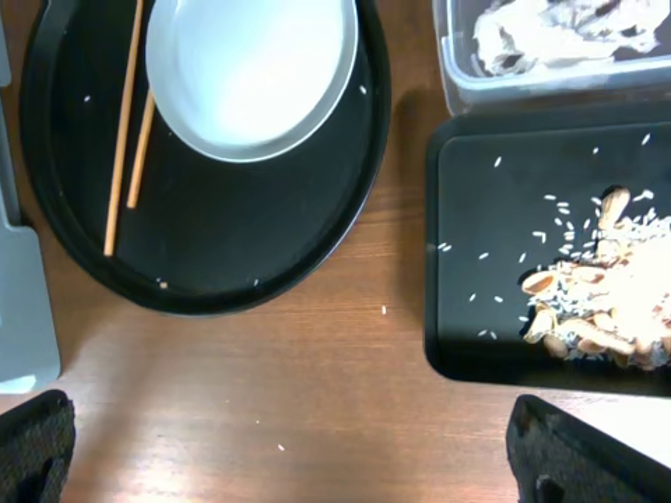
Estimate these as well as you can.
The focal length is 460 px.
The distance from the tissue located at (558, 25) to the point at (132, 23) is 13.9 in.
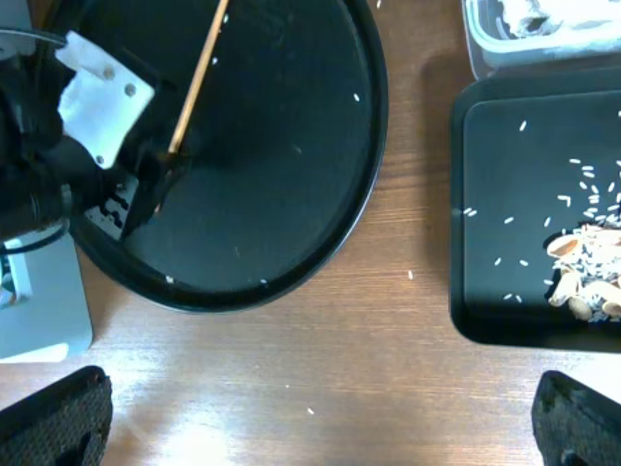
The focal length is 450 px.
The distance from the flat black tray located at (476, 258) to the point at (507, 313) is 2.0 in.
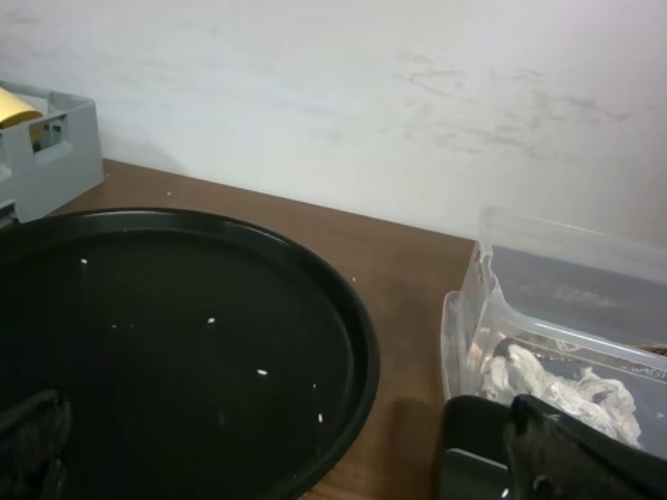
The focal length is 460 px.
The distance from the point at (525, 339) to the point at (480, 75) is 14.5 in.
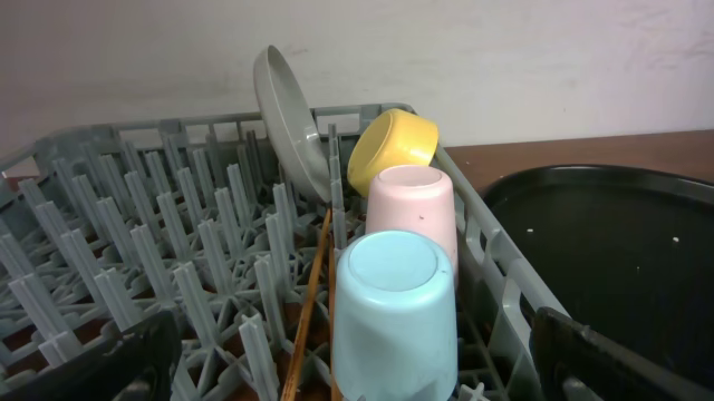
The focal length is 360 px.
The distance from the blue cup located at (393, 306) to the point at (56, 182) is 19.9 in.
